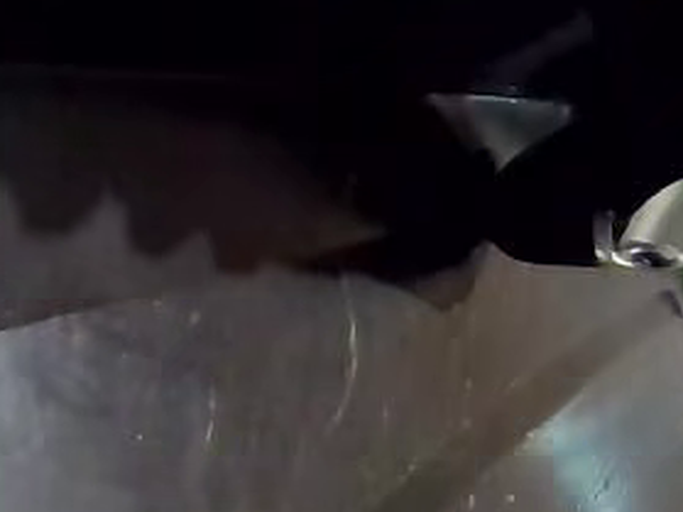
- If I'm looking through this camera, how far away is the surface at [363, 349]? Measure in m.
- It's roughly 0.114 metres from the lens.
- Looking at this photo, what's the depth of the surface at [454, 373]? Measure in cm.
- I'd estimate 13.0 centimetres.
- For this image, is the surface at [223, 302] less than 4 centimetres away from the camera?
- No.
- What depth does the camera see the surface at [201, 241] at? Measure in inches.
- Approximately 3.9 inches.
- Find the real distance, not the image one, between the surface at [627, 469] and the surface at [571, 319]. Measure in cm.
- 4.8 centimetres
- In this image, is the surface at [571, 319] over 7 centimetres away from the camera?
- Yes.
